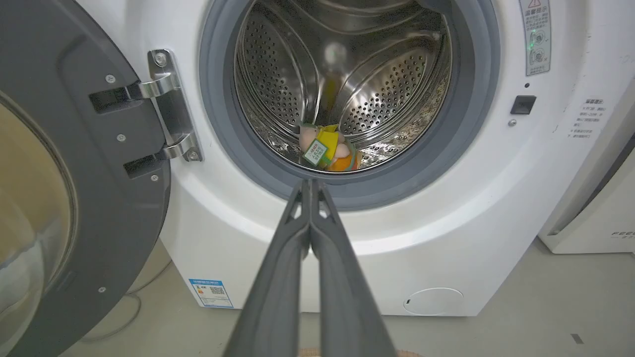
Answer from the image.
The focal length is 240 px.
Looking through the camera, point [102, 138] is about 9.2 inches away.
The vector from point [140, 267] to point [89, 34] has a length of 10.6 inches.
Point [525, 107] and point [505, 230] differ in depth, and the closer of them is point [525, 107].
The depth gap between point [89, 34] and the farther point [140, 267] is 4.4 inches.
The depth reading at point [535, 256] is 25.9 inches.
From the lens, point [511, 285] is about 23.3 inches away.
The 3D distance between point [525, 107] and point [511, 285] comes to 21.4 inches.
